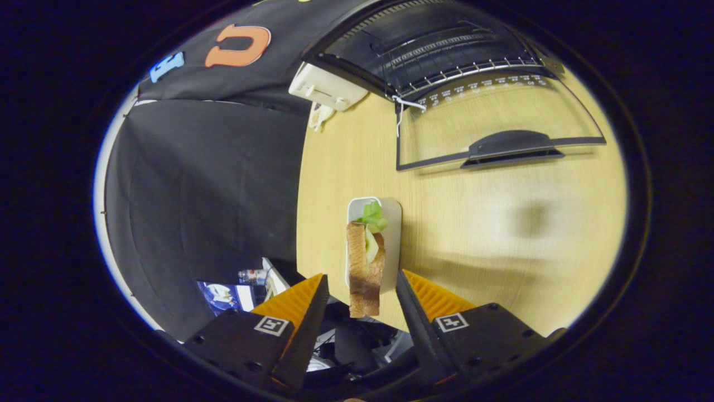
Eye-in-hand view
Operator: Say which is nearer to the lens: the small white tray seen at (x=392, y=223) or the spot at pixel (x=497, y=235). Answer in a sentence.
Robot: That's the spot at pixel (x=497, y=235).
Operator: camera-to-spot at pixel (x=221, y=184) minus camera-to-spot seen at (x=502, y=234)? Tell me briefly.
Robot: by 0.532 m
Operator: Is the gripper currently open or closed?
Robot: The gripper is open.
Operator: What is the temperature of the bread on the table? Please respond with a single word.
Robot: Unknown
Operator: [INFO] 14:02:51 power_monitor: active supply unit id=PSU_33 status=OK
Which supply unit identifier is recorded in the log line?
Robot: The recorded supply unit identifier is PSU_33.
Operator: Please report the distance between the lens and the spot at pixel (x=371, y=131). Tell me briefly.
Robot: 0.328 m, roughly.
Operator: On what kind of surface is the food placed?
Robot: The food is in a white container on a light wood-coloured table.
